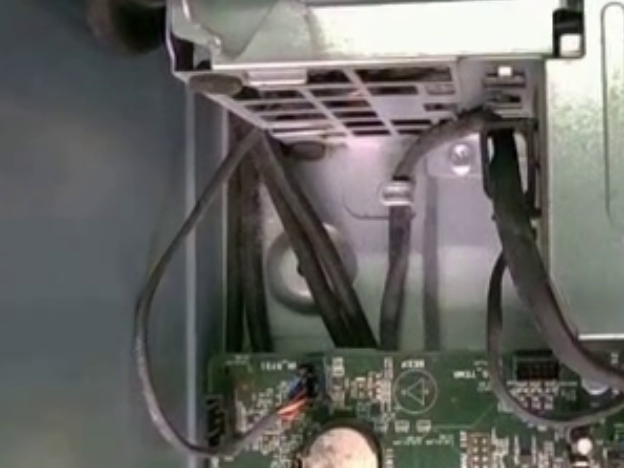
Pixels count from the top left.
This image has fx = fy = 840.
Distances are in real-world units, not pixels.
1. How far apart, point to point, are point (x=398, y=181) and point (x=351, y=359)?
Somewhere around 5.4cm.
2. How far apart, point to point, are point (x=400, y=114) and point (x=377, y=368)?
Somewhere around 7.2cm.
3. How far apart, point to point, are point (x=475, y=252) and point (x=396, y=397)?
Somewhere around 4.9cm.
4. Please tell me the depth of point (x=377, y=368) as seen from the camera.
I'd estimate 23.6cm.
5. How much further from the lens than point (x=110, y=284) is point (x=475, y=252)?
Point (x=475, y=252) is farther by 4.9cm.
6. Point (x=398, y=181) and point (x=400, y=114): which of them is farther from the lens?
Point (x=398, y=181), by depth.
7. Camera-to-point (x=396, y=397) range?
It's about 23.4cm away.
